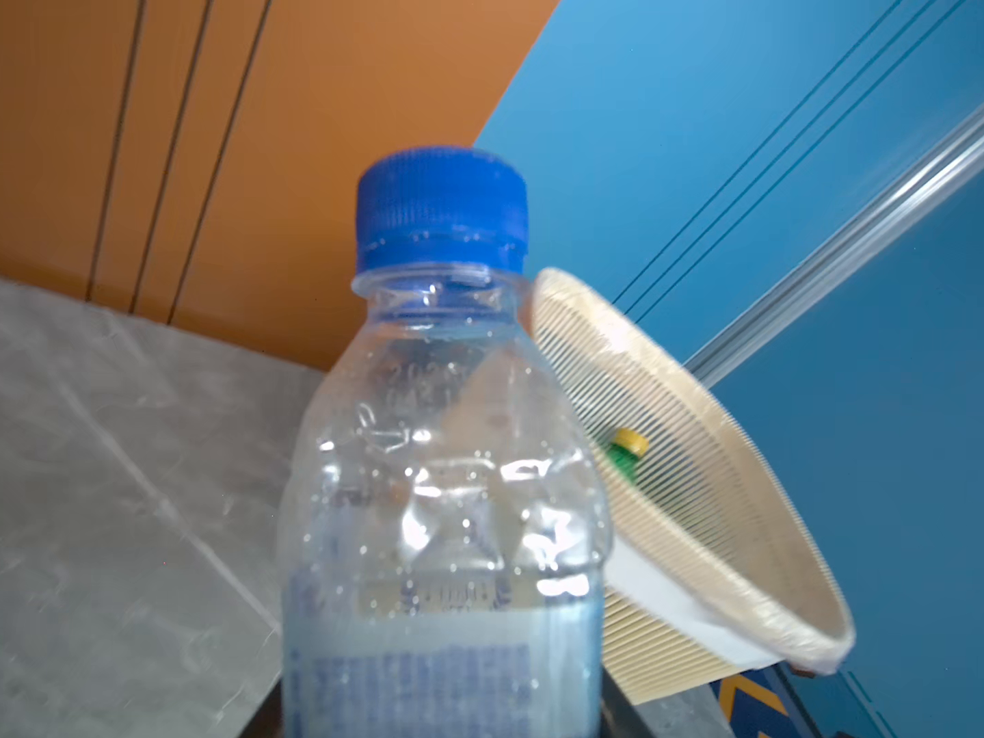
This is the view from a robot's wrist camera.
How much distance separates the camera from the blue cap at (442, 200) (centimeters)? Approx. 7.0 centimeters
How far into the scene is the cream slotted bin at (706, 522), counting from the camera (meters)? Approx. 0.382 meters
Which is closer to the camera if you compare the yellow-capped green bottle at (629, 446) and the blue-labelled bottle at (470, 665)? The blue-labelled bottle
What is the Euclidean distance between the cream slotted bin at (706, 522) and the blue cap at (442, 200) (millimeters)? Approx. 400 millimeters
